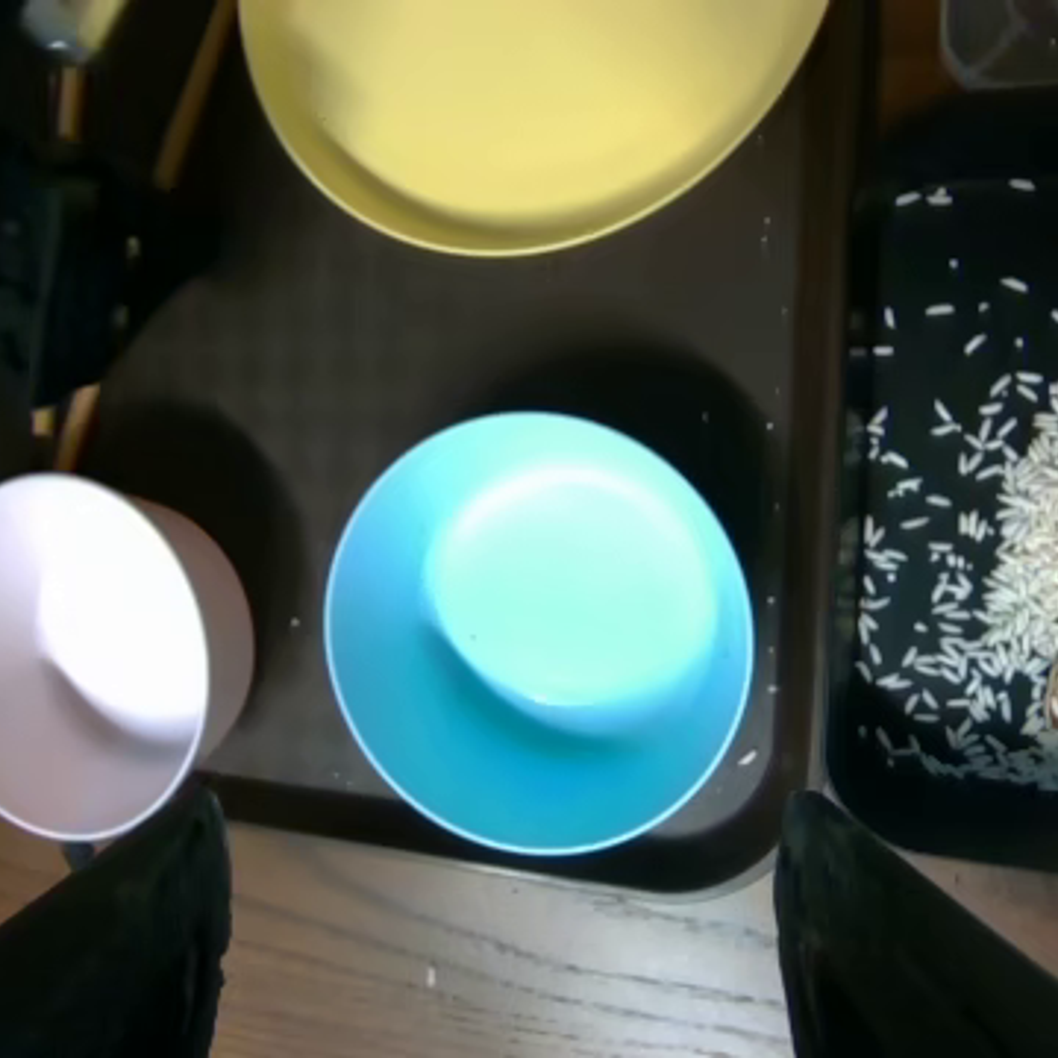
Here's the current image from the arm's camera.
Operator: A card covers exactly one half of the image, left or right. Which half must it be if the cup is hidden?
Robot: Left
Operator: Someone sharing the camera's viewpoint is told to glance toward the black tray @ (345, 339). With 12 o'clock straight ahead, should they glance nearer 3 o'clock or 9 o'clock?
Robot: 9 o'clock
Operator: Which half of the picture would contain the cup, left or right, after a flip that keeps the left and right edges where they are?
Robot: Left
